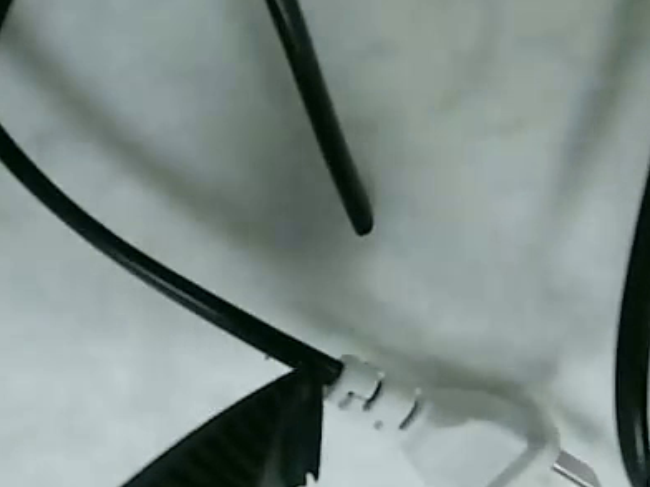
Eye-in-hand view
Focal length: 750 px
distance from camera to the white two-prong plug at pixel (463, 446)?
Approx. 134 millimeters.

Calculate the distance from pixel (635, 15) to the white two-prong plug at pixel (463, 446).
Approx. 77 millimeters.

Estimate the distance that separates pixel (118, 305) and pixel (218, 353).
Approx. 19 millimeters.

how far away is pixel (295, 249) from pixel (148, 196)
Approx. 26 millimeters.

